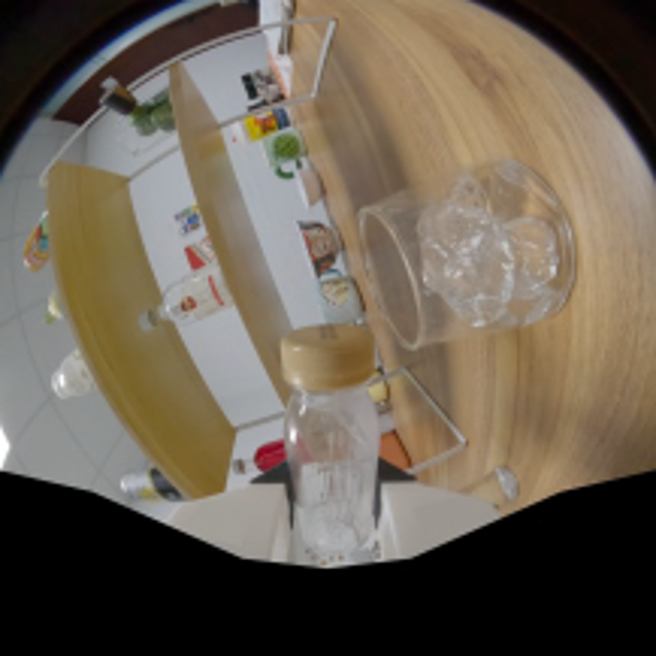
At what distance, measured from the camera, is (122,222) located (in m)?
0.257

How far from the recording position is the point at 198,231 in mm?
1771

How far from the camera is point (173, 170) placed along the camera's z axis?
156.6 cm

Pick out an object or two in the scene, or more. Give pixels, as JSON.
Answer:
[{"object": "glass", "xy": [470, 255]}, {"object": "wooden table", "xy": [442, 98]}, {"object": "clear bottle", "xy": [334, 445]}]

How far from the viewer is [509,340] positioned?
0.462 ft

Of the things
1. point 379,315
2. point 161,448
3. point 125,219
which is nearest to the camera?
point 161,448

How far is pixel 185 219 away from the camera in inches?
67.78

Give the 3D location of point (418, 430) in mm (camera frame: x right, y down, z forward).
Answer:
(182, 205, 479)

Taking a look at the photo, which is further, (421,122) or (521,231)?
(421,122)

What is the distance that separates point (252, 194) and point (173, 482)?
6.461 ft

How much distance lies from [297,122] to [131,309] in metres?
0.520

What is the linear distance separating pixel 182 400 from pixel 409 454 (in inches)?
24.54

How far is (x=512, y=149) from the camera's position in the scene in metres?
0.075

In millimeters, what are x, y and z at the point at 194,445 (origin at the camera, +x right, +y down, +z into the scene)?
(-174, 154, 289)

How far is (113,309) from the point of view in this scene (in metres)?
0.218

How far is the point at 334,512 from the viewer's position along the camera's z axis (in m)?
0.097

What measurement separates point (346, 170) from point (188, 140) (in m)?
0.257

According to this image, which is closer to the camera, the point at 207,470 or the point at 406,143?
the point at 406,143
